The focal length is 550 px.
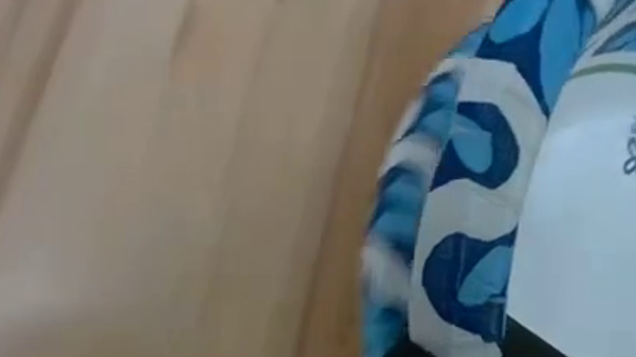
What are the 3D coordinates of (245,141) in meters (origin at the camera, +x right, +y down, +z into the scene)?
(-0.019, -0.010, 0.153)

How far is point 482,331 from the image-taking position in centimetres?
7.4

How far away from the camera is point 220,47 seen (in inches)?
6.16

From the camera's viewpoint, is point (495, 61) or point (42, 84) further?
point (42, 84)

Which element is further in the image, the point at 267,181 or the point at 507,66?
the point at 267,181

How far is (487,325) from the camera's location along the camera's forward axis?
2.94 inches

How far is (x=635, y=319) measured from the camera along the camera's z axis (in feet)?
0.45

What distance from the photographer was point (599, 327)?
0.435ft

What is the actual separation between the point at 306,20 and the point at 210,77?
1.28 inches

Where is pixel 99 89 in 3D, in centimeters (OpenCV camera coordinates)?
(-5.3, -2.1, 14.7)

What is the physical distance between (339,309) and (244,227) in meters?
0.03

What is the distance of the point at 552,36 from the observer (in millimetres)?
86

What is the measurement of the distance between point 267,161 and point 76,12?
58 millimetres

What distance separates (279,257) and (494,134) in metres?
0.08

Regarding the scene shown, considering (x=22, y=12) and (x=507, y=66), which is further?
(x=22, y=12)

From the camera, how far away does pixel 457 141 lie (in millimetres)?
80

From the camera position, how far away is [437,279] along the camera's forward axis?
77 mm

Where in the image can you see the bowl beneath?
(401, 200)
